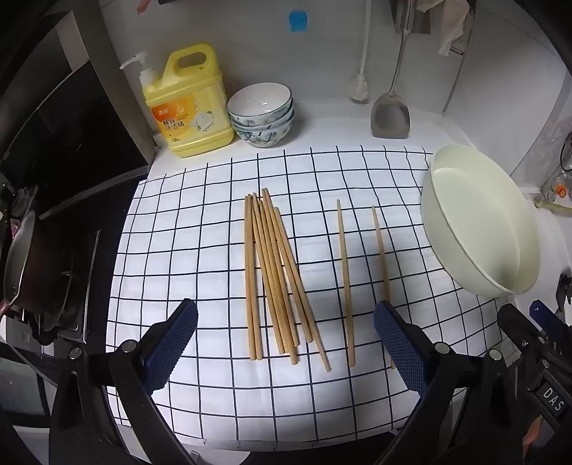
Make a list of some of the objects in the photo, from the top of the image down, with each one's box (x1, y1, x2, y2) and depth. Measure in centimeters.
- metal spatula: [370, 0, 416, 139], 35.5 cm
- white brush: [348, 0, 371, 103], 36.1 cm
- yellow detergent bottle: [120, 43, 233, 157], 28.9 cm
- white patterned bowl: [227, 82, 292, 127], 34.9 cm
- white patterned bowl: [231, 111, 294, 148], 35.3 cm
- white checkered cloth: [107, 146, 504, 450], 31.3 cm
- wooden chopstick: [262, 188, 300, 347], 32.5 cm
- wooden chopstick: [252, 194, 285, 354], 29.8 cm
- wooden chopstick: [244, 195, 256, 360], 31.2 cm
- wooden chopstick: [245, 195, 263, 360], 23.6 cm
- wooden chopstick: [337, 200, 355, 367], 24.5 cm
- wooden chopstick: [259, 201, 298, 364], 25.9 cm
- wooden chopstick: [272, 207, 313, 343], 29.3 cm
- wooden chopstick: [274, 208, 331, 372], 28.2 cm

